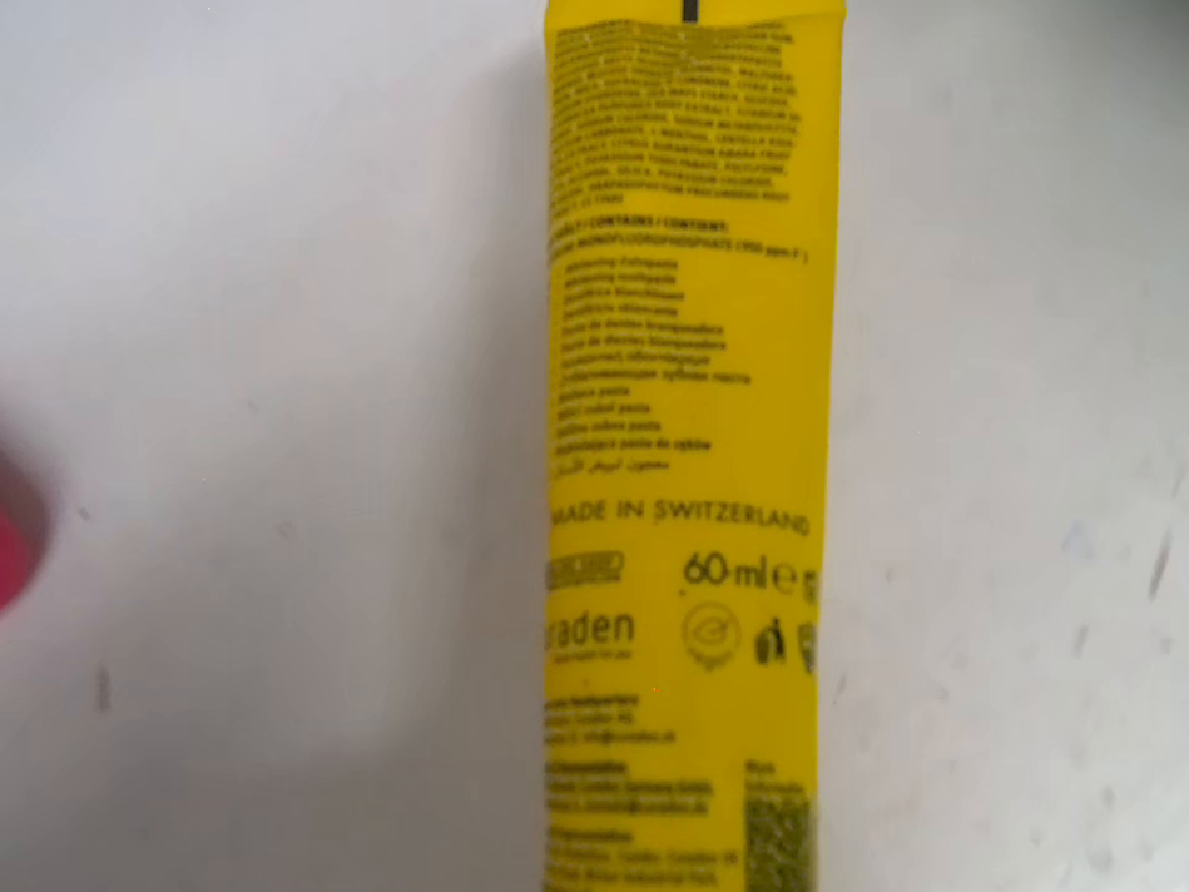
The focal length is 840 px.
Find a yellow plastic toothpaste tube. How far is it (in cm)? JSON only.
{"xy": [689, 407], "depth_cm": 9.3}
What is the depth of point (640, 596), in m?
0.09
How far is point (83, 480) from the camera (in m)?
0.16
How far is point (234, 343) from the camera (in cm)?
16.4
